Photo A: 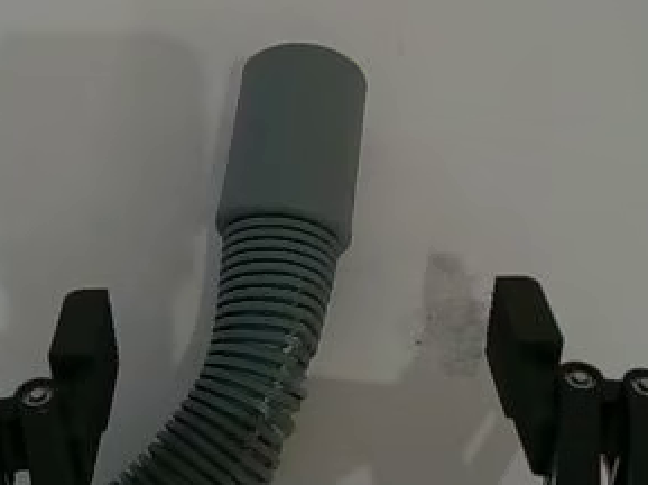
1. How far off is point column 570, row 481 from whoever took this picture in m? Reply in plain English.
It's about 0.139 m away.
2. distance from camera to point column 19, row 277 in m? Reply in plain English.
I'd say 0.180 m.
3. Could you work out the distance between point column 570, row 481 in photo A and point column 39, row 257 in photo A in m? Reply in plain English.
About 0.111 m.
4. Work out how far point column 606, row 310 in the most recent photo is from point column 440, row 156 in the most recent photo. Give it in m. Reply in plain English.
Close to 0.048 m.
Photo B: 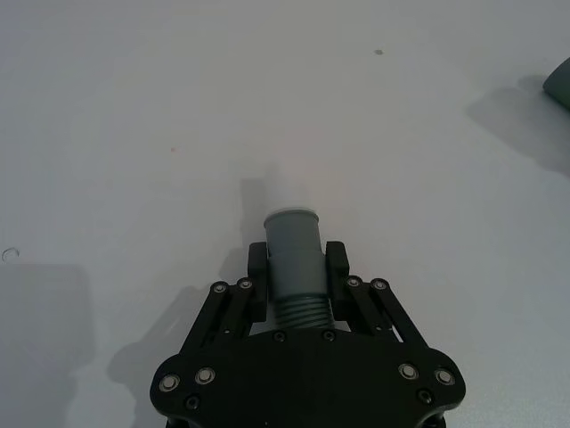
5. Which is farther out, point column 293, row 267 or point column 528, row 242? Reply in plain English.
That would be point column 528, row 242.
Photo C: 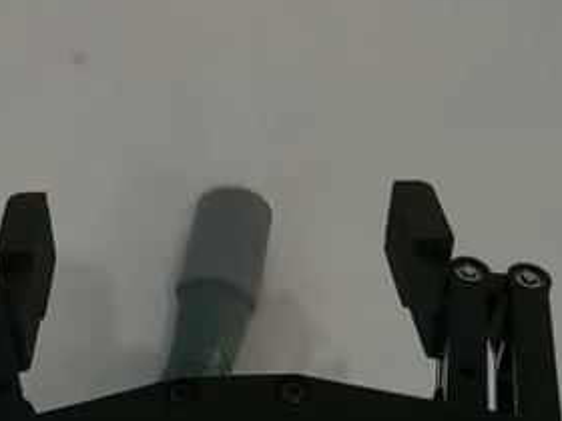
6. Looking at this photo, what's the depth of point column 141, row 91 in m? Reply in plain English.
Point column 141, row 91 sits about 0.348 m away.
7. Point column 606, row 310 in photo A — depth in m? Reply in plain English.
Depth: 0.189 m.
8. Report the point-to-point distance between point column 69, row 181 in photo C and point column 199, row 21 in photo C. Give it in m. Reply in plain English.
Estimated: 0.115 m.
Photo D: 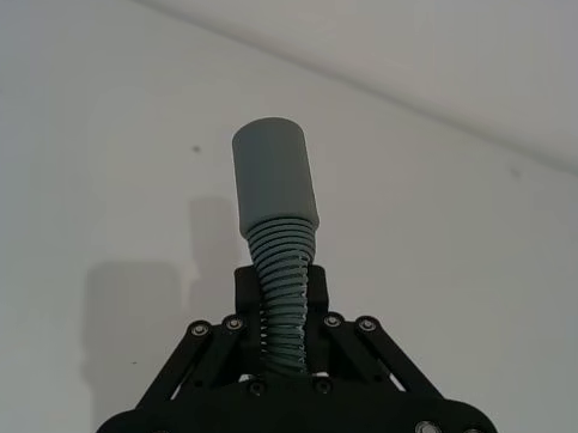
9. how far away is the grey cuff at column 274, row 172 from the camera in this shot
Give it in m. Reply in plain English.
I'd say 0.172 m.
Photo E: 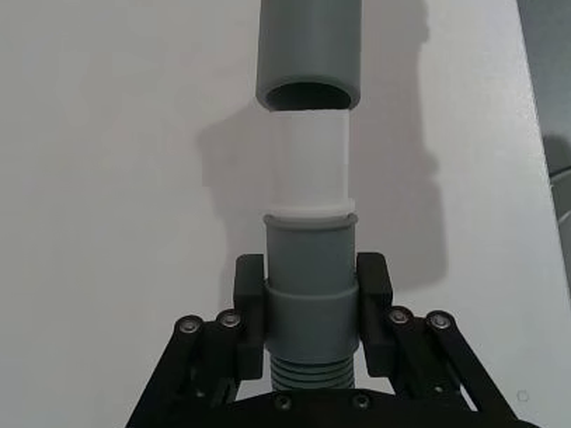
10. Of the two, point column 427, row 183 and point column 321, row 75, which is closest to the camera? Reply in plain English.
Should be point column 321, row 75.
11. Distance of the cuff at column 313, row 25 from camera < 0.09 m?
No.
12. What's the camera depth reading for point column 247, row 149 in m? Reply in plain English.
The camera is 0.293 m from point column 247, row 149.
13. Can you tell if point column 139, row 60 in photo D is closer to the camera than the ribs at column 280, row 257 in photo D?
No.
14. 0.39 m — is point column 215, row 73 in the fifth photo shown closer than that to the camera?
Yes.
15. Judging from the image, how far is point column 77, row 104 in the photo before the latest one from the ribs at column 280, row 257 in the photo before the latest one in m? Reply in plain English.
About 0.206 m apart.
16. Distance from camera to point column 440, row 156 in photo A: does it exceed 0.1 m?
Yes.
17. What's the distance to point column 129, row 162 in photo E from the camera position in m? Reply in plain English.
Point column 129, row 162 in photo E sits about 0.297 m away.
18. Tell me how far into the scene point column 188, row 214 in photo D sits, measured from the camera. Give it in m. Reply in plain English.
The depth is 0.265 m.
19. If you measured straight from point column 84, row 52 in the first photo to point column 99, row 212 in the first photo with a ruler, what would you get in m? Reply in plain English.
Roughly 0.039 m.
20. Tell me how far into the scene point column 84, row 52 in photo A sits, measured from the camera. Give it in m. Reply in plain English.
The camera is 0.196 m from point column 84, row 52 in photo A.
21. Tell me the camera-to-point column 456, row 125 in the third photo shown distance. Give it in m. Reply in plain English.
Approximately 0.360 m.
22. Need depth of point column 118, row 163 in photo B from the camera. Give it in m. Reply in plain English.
It's about 0.176 m away.
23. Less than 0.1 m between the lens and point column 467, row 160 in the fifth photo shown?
No.
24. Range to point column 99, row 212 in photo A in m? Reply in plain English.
0.185 m.
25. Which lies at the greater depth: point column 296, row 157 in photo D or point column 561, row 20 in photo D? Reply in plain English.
That's point column 561, row 20 in photo D.
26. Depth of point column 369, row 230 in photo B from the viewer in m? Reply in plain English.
0.176 m, roughly.
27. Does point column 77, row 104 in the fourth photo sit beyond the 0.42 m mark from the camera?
No.
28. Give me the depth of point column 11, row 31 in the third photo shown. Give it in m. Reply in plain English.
It's roughly 0.362 m from the lens.
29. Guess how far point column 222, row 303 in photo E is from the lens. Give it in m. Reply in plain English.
It's 0.265 m away.
